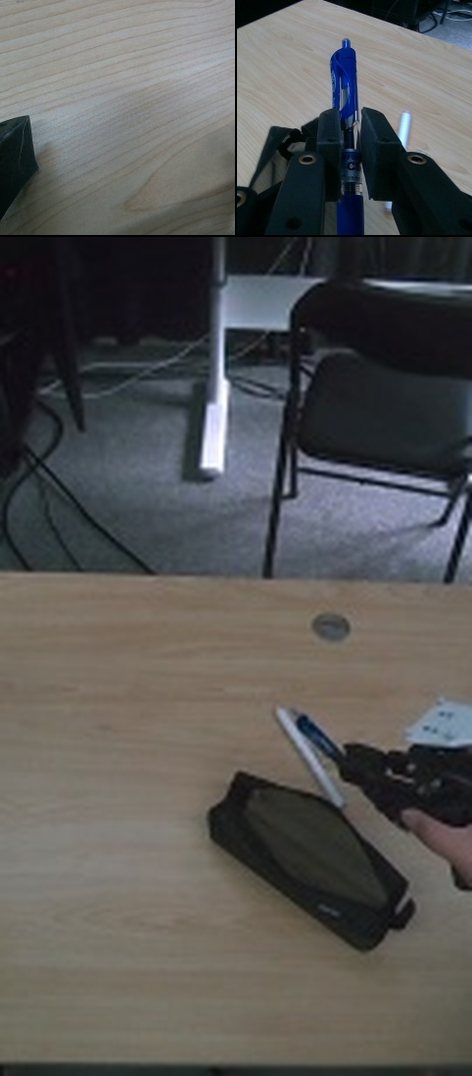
The distance between the camera and point x=386, y=16 comes out to 157.9 centimeters.
The depth at the blue pen at x=345, y=92 is 10.9 centimeters.
The camera sees point x=395, y=151 at a depth of 7.6 centimeters.
Between point x=306, y=177 and point x=377, y=59, the greater distance from the camera belongs to point x=377, y=59.
